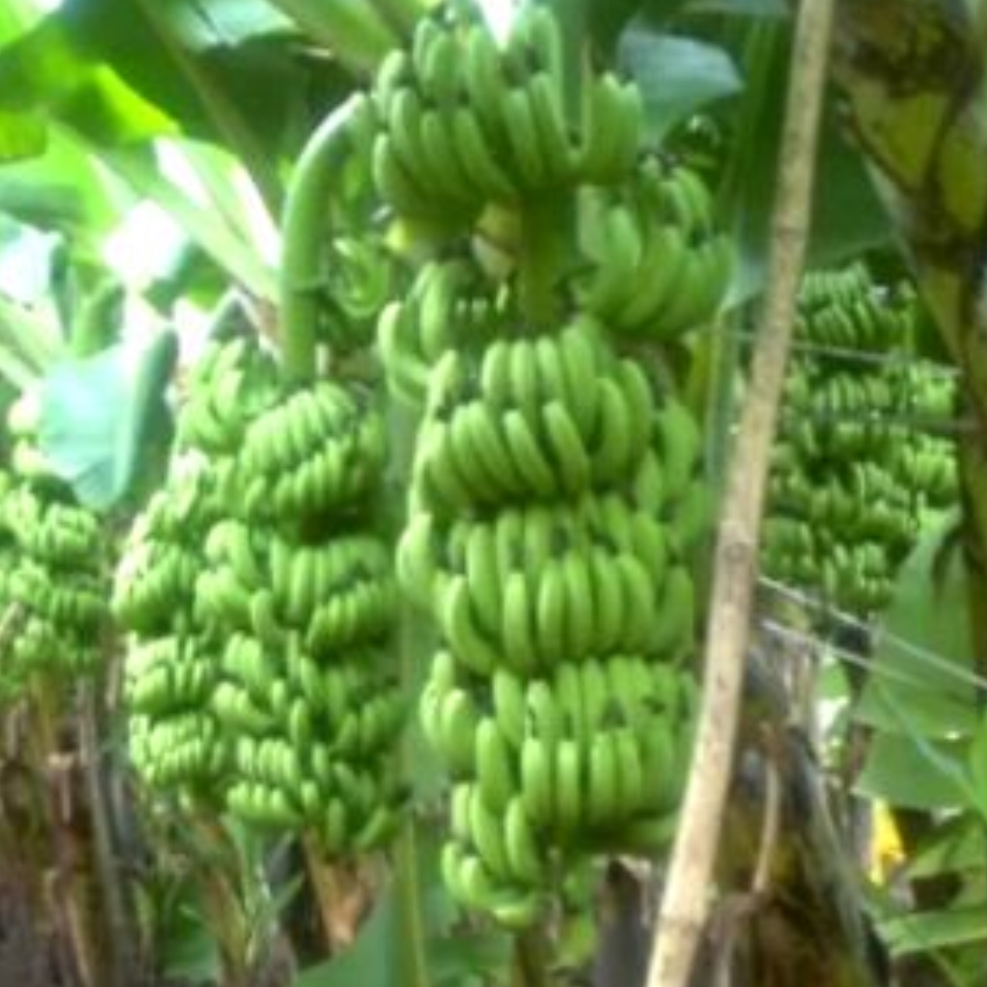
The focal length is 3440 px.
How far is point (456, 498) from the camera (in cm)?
356.7
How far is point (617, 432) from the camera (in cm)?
355.9
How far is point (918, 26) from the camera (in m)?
3.459
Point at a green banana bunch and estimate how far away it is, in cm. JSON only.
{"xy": [551, 607], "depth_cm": 349.4}
